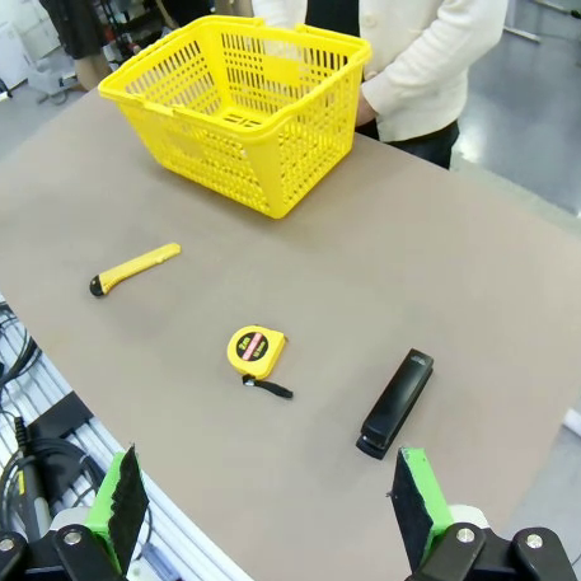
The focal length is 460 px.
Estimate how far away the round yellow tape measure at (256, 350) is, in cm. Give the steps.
Physical size: about 7.2 cm
Edge pixels: (253, 326), (262, 387)
Size in pixels = sqrt((262 - 253)^2 + (387 - 326)^2) = 62 px
Depth = focal length * physical size / size in pixels = 460 * 7.2 / 62 = 53.4 cm
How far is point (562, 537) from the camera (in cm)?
107.9
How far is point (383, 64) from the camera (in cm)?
68.8
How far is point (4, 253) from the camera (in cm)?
75.3
